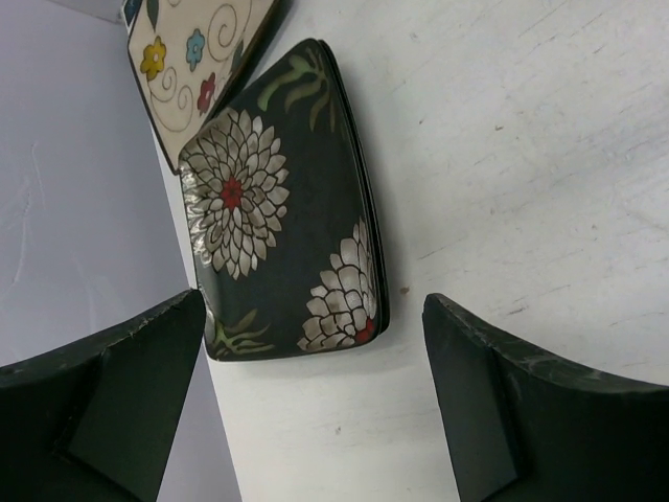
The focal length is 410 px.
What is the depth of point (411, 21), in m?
0.245
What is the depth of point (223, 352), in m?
0.330
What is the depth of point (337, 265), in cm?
25.5
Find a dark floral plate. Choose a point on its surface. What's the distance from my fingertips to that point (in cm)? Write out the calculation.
Where the fingertips would meet: pixel (311, 301), depth ~ 14.9 cm
Dark floral plate: pixel (286, 240), depth ~ 29.4 cm
Forward = object depth - fingertip depth = 29.4 - 14.9 = 14.5 cm
Right of the fingertips ~ -2.3 cm
Down from the fingertips ~ -2.7 cm
Straight-line distance = sqrt(forward**2 + right**2 + down**2) = sqrt(14.5**2 + (-2.3)**2 + (-2.7)**2) = 14.9 cm
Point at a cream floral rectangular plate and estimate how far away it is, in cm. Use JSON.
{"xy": [189, 46], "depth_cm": 40.3}
